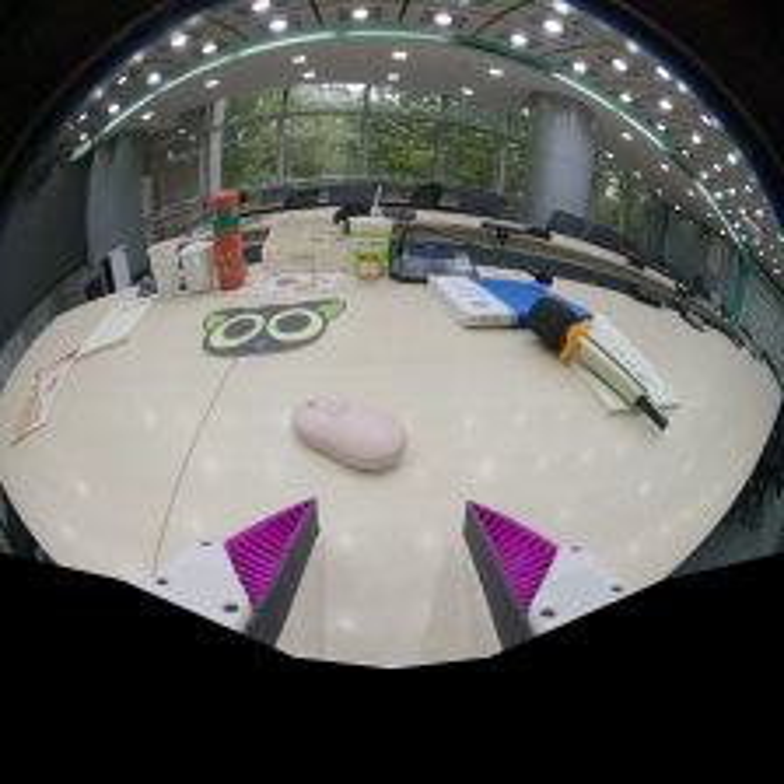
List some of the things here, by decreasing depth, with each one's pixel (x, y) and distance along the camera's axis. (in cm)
1. black electronic device: [309, 197], 235.7 cm
2. black electronic device: [502, 229], 155.4 cm
3. black electronic device: [411, 260], 63.2 cm
4. black electronic device: [145, 288], 57.8 cm
5. green and white container: [369, 236], 52.7 cm
6. white cup: [197, 260], 51.2 cm
7. white paper: [603, 330], 49.2 cm
8. white cup: [162, 257], 49.2 cm
9. red bottle: [225, 218], 48.4 cm
10. cat face mouse pad: [260, 330], 42.6 cm
11. black microphone: [554, 323], 38.6 cm
12. pink computer mouse: [358, 435], 24.2 cm

